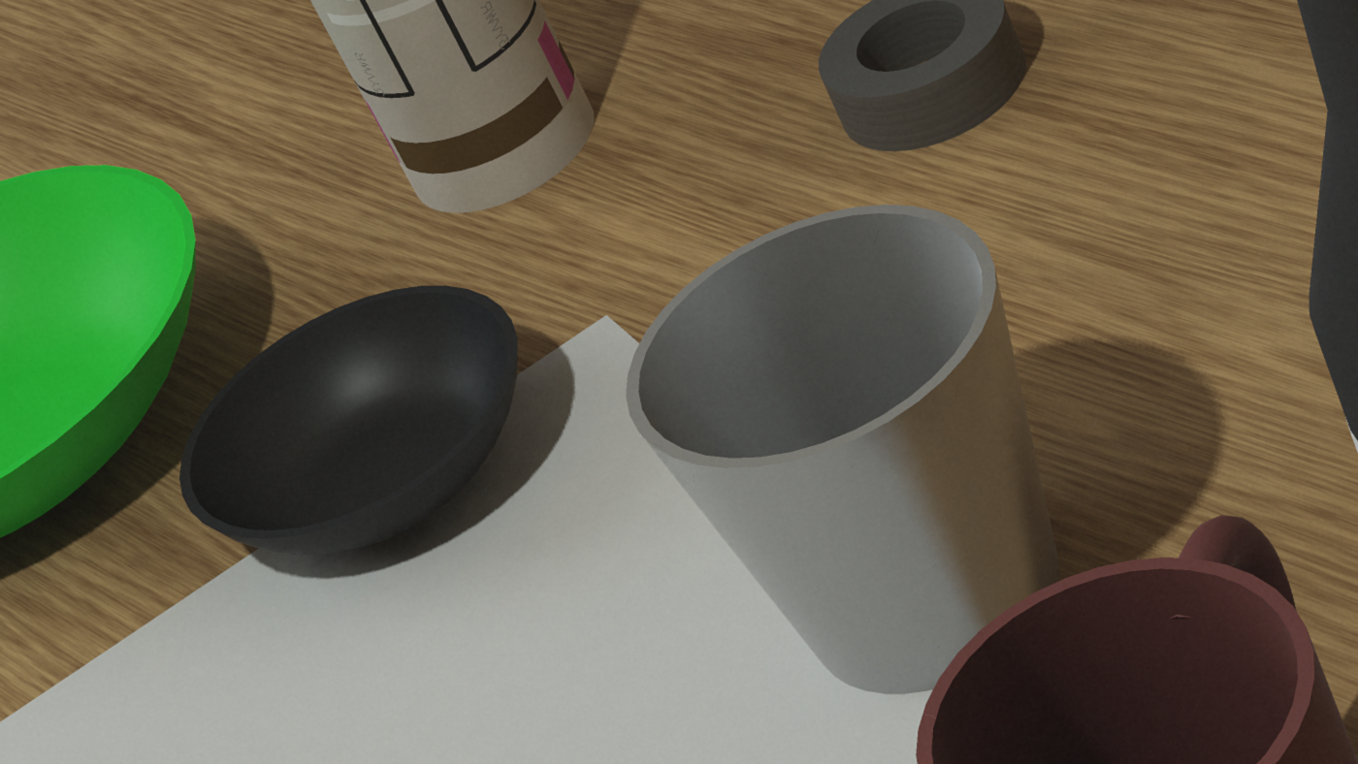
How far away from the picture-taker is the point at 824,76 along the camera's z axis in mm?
933

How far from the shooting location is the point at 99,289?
39.79 inches

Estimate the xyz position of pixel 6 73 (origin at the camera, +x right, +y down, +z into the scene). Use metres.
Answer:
(-0.236, -0.108, 1.183)

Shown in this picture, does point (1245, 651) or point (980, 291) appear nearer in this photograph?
point (1245, 651)

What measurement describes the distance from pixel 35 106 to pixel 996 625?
0.609 metres

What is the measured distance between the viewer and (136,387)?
0.918 metres

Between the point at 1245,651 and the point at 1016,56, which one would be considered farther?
the point at 1016,56

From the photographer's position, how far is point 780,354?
30.49 inches

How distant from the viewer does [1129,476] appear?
0.784m

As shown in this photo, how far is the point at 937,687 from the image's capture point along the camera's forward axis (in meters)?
0.624

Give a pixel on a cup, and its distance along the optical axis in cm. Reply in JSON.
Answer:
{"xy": [879, 496], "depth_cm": 70.8}

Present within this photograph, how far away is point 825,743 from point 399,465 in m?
0.187

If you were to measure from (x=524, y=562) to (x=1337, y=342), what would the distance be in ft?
1.060

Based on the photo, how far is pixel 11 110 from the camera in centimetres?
115.9

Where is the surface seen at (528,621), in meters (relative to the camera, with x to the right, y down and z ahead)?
(-0.037, 0.059, 0.830)

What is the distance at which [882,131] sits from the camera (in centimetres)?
92.3

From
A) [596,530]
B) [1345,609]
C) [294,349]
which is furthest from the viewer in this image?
[294,349]

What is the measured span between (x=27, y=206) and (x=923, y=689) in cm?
38.9
